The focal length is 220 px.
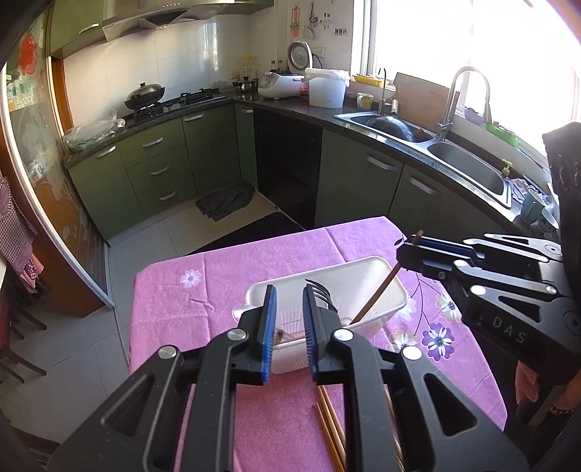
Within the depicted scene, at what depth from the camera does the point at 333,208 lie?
1.099 meters

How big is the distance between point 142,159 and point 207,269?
1299 millimetres

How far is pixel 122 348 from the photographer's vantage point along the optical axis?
86.2 centimetres

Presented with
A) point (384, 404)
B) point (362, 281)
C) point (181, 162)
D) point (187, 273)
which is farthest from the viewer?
point (181, 162)

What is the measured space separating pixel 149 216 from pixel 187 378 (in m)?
1.795

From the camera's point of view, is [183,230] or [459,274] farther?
[183,230]

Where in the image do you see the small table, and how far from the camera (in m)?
(203, 290), 0.368 m

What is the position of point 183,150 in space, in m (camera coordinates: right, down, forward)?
(-0.746, -0.621, 1.378)

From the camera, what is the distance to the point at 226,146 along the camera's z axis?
158.6 centimetres

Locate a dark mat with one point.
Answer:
(226,203)

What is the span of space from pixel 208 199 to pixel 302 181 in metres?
0.911

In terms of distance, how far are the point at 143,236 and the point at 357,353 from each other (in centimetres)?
181.2

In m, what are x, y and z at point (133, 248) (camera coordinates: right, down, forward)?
(-1.154, 0.079, 1.377)

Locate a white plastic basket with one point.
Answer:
[390,290]

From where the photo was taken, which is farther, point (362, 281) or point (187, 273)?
point (187, 273)

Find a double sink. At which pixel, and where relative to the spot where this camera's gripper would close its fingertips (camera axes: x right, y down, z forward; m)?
(454, 160), offset (0.768, -0.394, 0.647)

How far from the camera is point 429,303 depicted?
13.49 inches

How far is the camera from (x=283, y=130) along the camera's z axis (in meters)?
1.106

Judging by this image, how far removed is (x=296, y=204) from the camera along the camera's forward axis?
54.13 inches

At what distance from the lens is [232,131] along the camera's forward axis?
152.8 cm

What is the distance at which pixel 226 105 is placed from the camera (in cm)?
135.7
